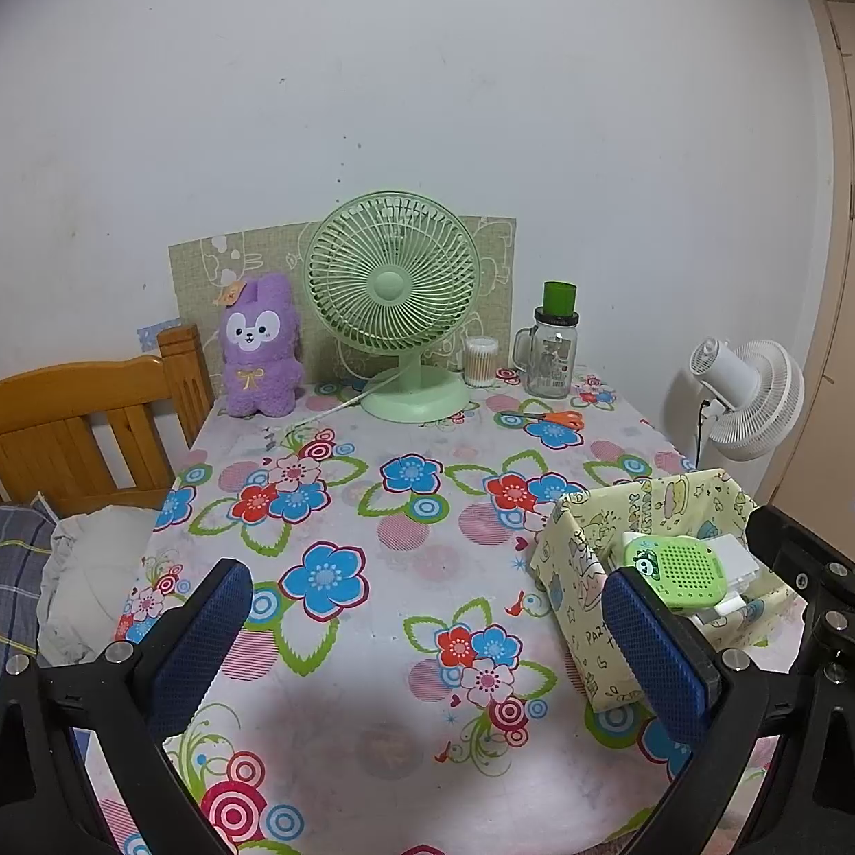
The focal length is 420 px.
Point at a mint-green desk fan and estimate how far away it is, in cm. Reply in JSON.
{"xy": [391, 265], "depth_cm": 45.8}
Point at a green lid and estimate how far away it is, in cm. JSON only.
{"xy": [558, 296], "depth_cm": 60.2}
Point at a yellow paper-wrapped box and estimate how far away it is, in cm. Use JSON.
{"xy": [700, 503], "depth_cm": 35.8}
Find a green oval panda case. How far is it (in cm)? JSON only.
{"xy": [681, 568], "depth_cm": 27.9}
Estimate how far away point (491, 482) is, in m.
0.502
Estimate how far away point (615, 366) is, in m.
0.855
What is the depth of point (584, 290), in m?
0.749
